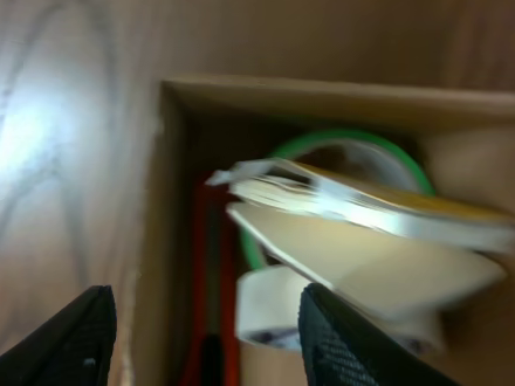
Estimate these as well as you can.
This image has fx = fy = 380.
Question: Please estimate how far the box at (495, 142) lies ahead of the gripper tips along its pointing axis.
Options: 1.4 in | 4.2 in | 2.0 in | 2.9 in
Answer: 2.9 in

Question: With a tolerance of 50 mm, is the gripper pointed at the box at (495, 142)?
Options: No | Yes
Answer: No

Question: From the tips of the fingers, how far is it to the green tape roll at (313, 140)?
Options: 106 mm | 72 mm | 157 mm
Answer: 106 mm

